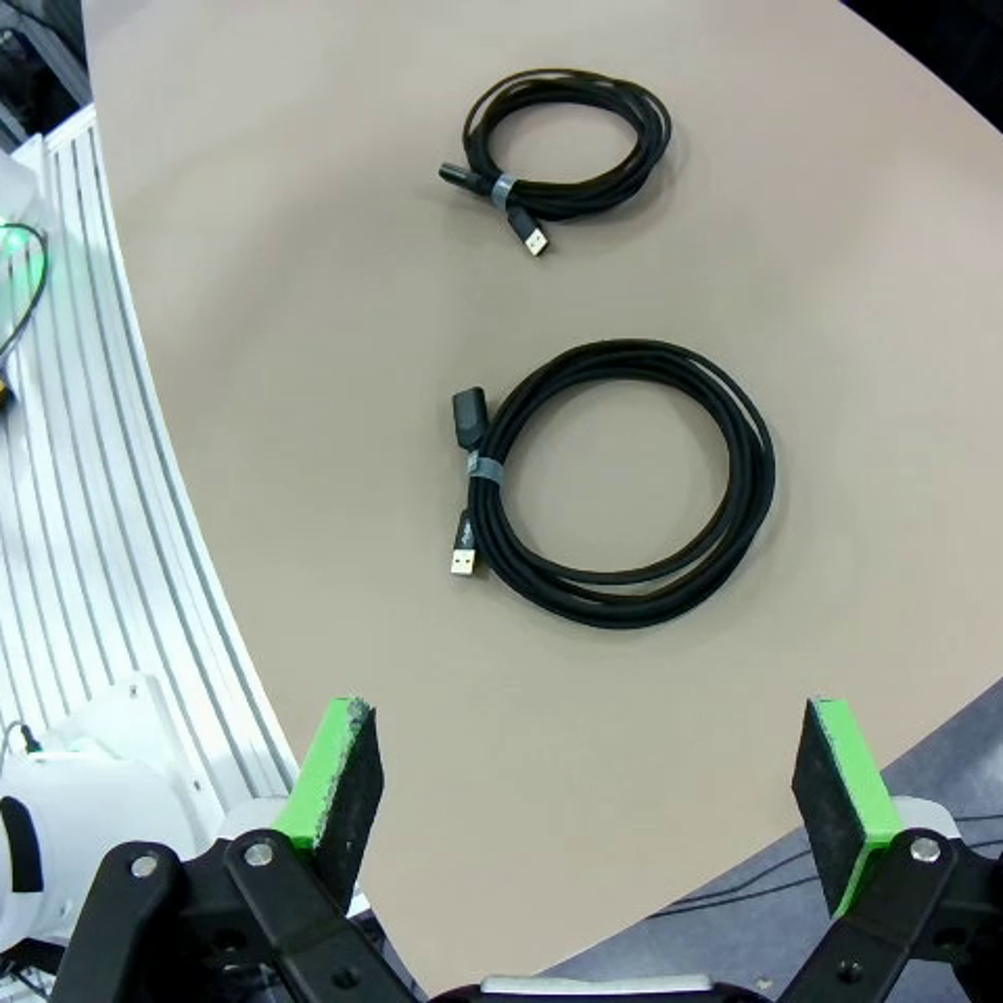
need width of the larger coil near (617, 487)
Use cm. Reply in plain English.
Width-wise, the larger coil near (617, 487) comes in at 14.4cm.
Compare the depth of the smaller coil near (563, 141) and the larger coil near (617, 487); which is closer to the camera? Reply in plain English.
Comparing how far the smaller coil near (563, 141) and the larger coil near (617, 487) are from the camera, the nearer is the larger coil.
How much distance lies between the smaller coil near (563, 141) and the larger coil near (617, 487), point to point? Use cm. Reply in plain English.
The distance separating the smaller coil near (563, 141) and the larger coil near (617, 487) is roughly 24.9cm.
